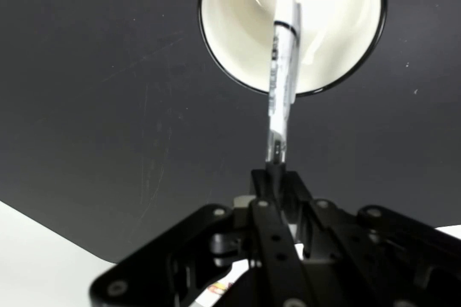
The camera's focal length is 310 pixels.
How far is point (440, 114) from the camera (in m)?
0.285
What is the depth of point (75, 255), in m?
1.297
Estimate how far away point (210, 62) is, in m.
0.300
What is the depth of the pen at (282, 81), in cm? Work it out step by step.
Actual size ≈ 1.3 cm
Edges: (269, 80), (296, 82)
Size in the image = √((296 − 269)² + (82 − 80)²) = 27 px
Distance = focal length × actual size ÷ size in the image = 310 × 1.3 ÷ 27 = 14.9 cm
